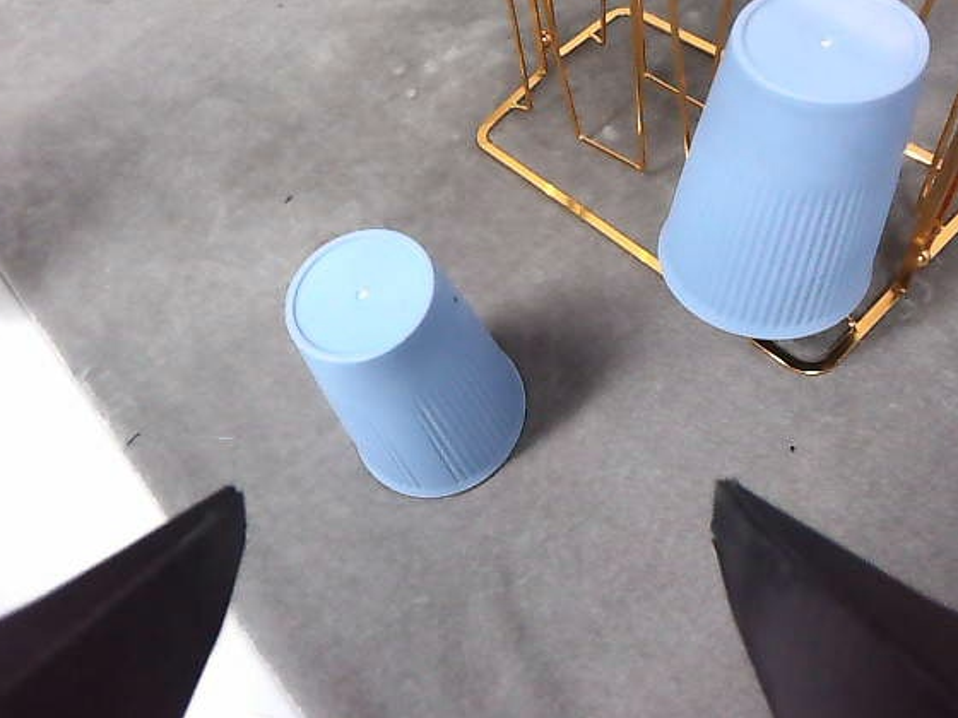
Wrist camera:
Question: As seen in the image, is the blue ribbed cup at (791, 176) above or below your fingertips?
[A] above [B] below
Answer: [A]

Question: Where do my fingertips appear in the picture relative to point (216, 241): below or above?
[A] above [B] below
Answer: [B]

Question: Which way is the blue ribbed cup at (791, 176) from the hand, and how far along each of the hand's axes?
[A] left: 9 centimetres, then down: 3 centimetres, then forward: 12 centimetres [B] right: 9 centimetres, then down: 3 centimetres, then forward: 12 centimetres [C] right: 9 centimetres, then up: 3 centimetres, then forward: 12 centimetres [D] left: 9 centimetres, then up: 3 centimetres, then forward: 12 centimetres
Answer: [C]

